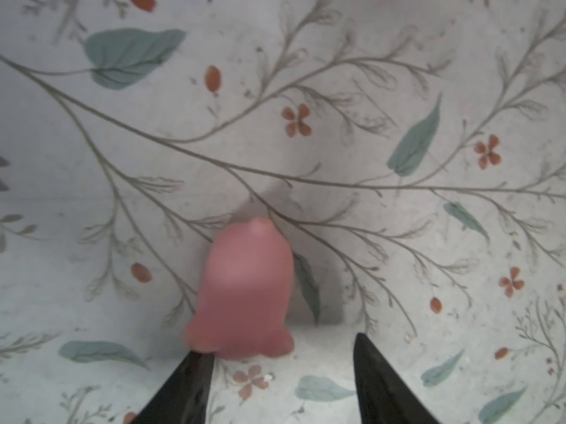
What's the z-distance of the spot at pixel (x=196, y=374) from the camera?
Approximately 0.076 m.

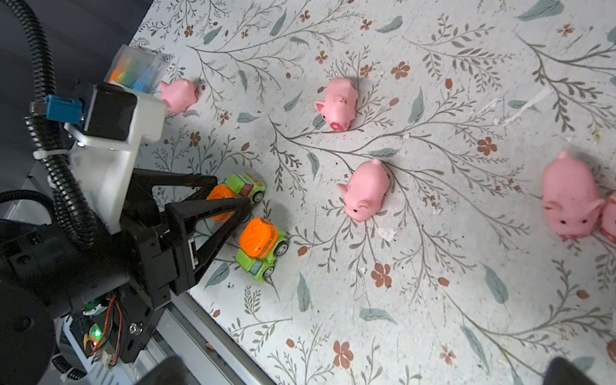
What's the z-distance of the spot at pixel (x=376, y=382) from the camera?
Approximately 0.262 m.

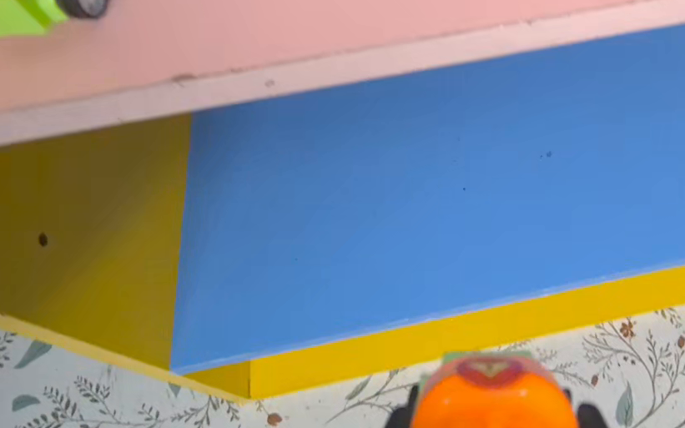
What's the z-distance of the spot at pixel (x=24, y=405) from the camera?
Approximately 0.592 m.

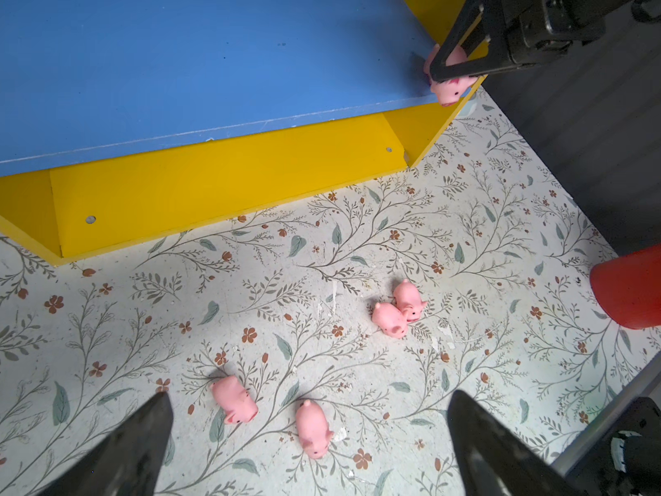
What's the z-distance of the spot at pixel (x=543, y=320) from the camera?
Approximately 0.436 m.

